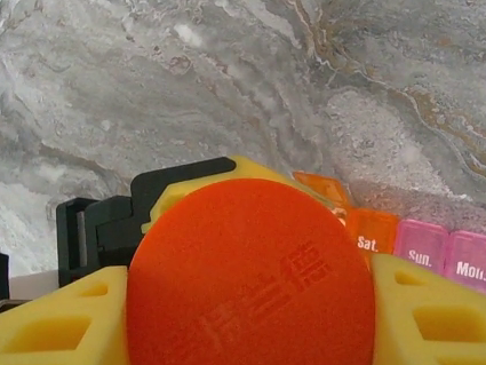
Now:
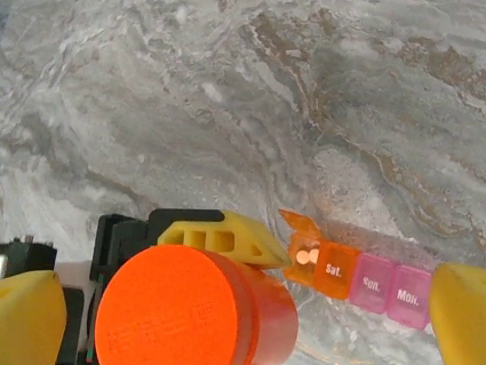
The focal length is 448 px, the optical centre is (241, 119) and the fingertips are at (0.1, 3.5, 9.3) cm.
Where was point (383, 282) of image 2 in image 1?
[436, 254]
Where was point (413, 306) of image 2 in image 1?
[479, 282]
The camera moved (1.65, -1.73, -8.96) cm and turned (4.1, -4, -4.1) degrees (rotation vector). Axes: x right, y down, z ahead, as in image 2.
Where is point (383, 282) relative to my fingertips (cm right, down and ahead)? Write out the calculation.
Match in image 1: (436, 254)
Lens distortion: small
Corrected for the turn = (436, 254) rotated by (-4.1, 4, 4.1) degrees = (468, 311)
Disparity in x = 468 - 383 = 85 px
Pixels from centre = 468 - 241 = 227 px
Depth = (focal length · move right - pixels from centre · move ahead) / disparity = (448 · 1.65 - 227 · (-8.96)) / 85 = (739.2 - (-2033.92)) / 85 = 2773.12 / 85 = 32.6 cm
Right of the camera = (x - centre x) · depth / focal length = (383 - 241) · 32.6 / 448 = 10.3 cm
Down from the camera = (y - centre y) · depth / focal length = (282 - 119) · 32.6 / 448 = 11.9 cm
Offset = (right, down, depth) - fingertips = (10.3, 11.9, 32.6) - (0.1, 3.5, 9.3) = (10.2, 8.4, 23.3) cm
Between the fingers? no
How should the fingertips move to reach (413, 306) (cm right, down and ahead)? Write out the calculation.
Match in image 1: (479, 282)
Lens distortion: small
Corrected for the turn = (479, 282) rotated by (-4.1, 4, 4.1) degrees = (515, 346)
Disparity in x = 515 - 413 = 102 px
Pixels from centre = 515 - 241 = 274 px
Depth = (focal length · move right - pixels from centre · move ahead) / disparity = (448 · 1.65 - 274 · (-8.96)) / 102 = (739.2 - (-2455.04)) / 102 = 3194.24 / 102 = 31.3 cm
Right of the camera = (x - centre x) · depth / focal length = (413 - 241) · 31.3 / 448 = 12.0 cm
Down from the camera = (y - centre y) · depth / focal length = (306 - 119) · 31.3 / 448 = 13.1 cm
Offset = (right, down, depth) - fingertips = (12.0, 13.1, 31.3) - (0.1, 3.5, 9.3) = (11.9, 9.6, 22.0) cm
Between the fingers? no
